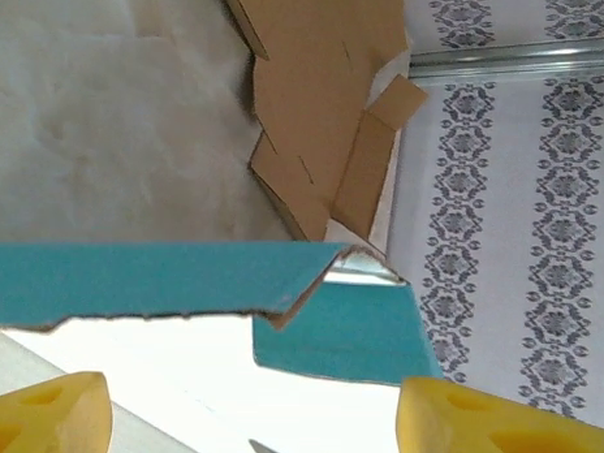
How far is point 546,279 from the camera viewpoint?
0.687 m

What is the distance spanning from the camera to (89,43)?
0.227 metres

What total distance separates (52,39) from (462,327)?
2.083ft

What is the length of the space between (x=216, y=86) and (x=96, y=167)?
0.112 meters

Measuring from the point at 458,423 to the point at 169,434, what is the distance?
258mm

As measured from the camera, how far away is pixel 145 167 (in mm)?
269

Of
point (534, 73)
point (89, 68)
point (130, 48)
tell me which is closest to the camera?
point (89, 68)

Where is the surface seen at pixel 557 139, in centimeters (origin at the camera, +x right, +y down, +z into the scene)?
(34.2, -11.7, 71.9)

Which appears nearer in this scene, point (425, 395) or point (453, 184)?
point (425, 395)

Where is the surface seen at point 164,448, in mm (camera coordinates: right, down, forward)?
(-80, 129, 294)

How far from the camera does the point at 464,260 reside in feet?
2.401

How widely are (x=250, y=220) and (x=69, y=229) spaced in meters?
0.162

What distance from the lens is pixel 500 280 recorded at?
70.8cm

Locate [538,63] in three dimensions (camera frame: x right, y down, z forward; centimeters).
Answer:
(32.5, -22.6, 73.4)

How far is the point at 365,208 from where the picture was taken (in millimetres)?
527

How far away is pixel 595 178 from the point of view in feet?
2.266

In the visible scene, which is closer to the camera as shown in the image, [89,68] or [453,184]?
[89,68]

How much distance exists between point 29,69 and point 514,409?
21.0 centimetres

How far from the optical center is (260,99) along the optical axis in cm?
36.6

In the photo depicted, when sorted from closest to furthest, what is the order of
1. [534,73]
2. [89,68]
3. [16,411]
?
1. [16,411]
2. [89,68]
3. [534,73]

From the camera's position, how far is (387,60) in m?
0.599

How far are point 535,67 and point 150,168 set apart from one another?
0.645 meters

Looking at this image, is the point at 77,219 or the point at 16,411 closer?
the point at 16,411
